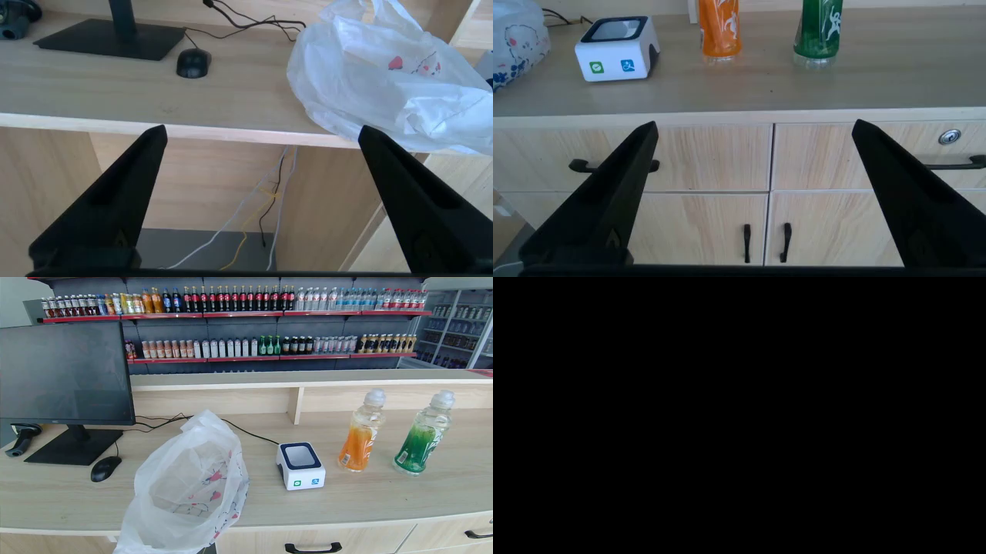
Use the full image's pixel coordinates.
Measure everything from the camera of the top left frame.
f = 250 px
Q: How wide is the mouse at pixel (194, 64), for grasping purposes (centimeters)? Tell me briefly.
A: From the image, the width of the mouse at pixel (194, 64) is estimated at 5.0 cm.
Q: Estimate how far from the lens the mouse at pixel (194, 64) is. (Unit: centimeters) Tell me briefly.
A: The distance between the lens and the mouse at pixel (194, 64) is 39.0 cm.
